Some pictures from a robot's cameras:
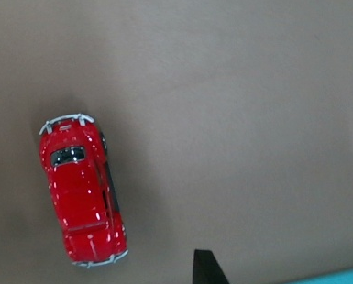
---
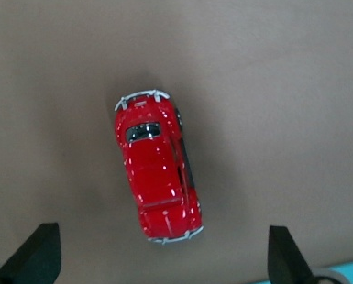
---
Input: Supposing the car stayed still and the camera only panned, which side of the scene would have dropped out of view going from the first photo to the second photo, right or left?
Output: right
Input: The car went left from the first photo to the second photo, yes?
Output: no
